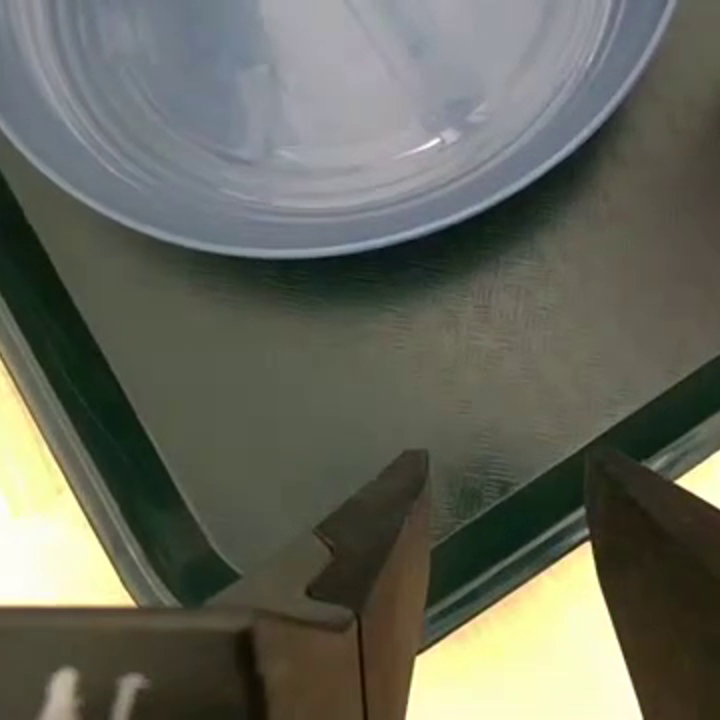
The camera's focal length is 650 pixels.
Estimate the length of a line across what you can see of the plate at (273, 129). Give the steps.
Real size: about 17.5 cm
Edge pixels: (3, 129), (595, 129)
Apparent size = 595 - 3 = 592 px
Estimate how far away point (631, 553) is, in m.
0.084
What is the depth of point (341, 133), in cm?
21.6
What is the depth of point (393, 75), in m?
0.218
